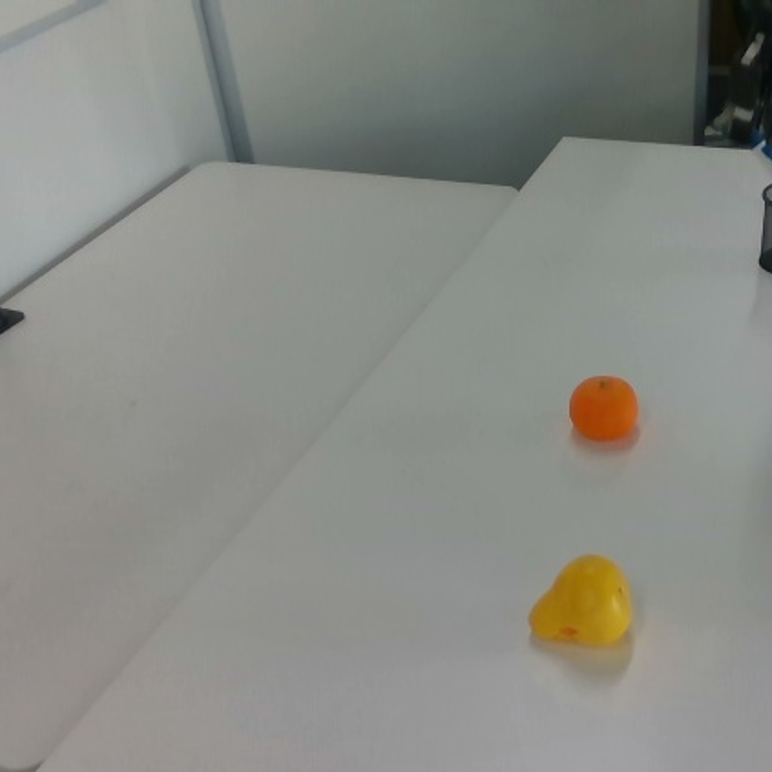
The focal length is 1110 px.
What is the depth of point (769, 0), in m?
1.01
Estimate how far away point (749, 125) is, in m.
1.10
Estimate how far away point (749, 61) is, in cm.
102.8
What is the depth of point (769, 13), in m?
1.02
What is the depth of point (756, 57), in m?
1.03
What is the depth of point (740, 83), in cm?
104.7
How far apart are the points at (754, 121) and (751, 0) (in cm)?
11.8
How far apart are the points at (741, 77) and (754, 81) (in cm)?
1.3
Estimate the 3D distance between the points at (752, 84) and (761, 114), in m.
0.08
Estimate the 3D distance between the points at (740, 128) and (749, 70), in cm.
8.6
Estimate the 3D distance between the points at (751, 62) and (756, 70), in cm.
0.9
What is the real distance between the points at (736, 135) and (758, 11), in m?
0.13
